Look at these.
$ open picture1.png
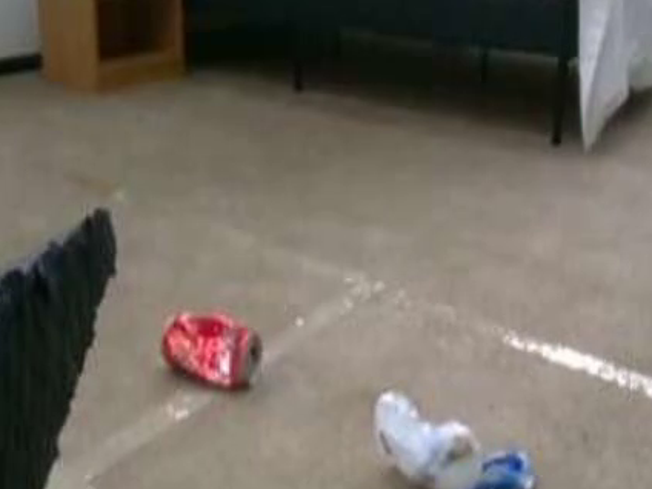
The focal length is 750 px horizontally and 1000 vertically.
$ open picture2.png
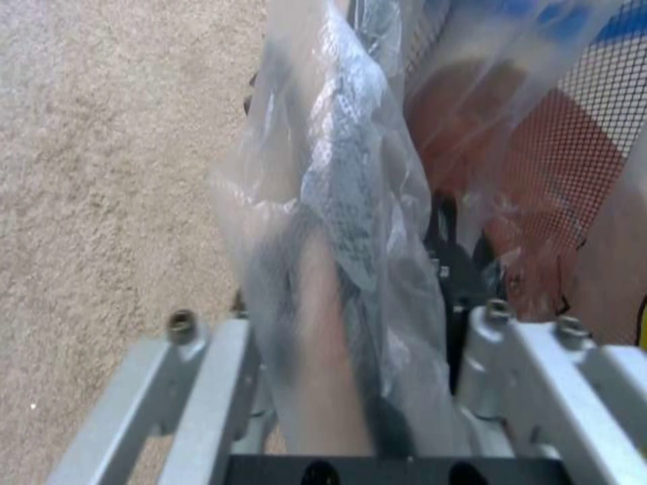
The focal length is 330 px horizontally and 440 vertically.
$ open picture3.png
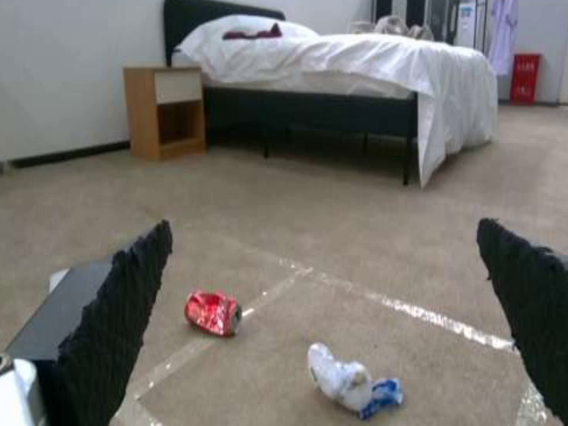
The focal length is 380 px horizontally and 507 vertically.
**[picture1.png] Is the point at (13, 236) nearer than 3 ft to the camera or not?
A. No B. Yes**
A

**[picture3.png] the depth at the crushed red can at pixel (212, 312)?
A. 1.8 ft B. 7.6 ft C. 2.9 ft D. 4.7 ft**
C

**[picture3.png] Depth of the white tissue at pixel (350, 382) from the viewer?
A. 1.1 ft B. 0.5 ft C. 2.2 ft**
C

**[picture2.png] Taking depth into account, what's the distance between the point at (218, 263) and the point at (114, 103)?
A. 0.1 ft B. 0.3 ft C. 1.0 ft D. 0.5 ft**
D

